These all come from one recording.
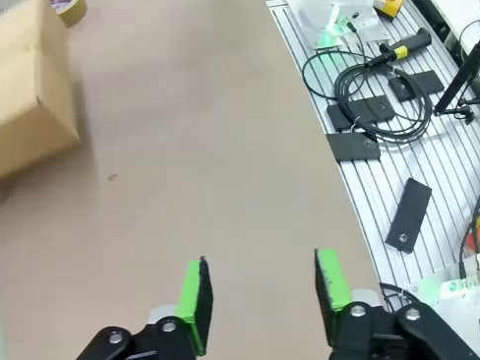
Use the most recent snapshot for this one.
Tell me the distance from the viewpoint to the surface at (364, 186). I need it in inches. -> 27.6
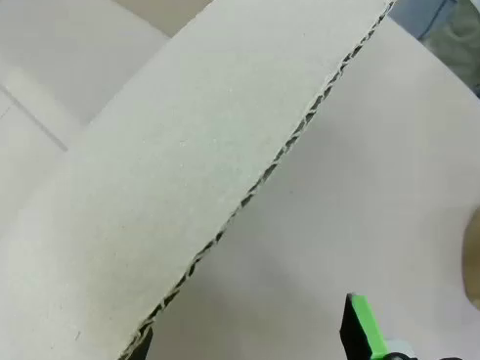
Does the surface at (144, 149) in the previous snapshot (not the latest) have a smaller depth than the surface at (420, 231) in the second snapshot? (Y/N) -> N.
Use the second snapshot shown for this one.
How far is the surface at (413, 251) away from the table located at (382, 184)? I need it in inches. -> 2.5
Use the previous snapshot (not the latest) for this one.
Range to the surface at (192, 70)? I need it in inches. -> 24.8
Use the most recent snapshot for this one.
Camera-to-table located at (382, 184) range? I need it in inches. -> 11.0
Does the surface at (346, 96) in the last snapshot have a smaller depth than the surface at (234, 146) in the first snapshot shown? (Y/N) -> Y.
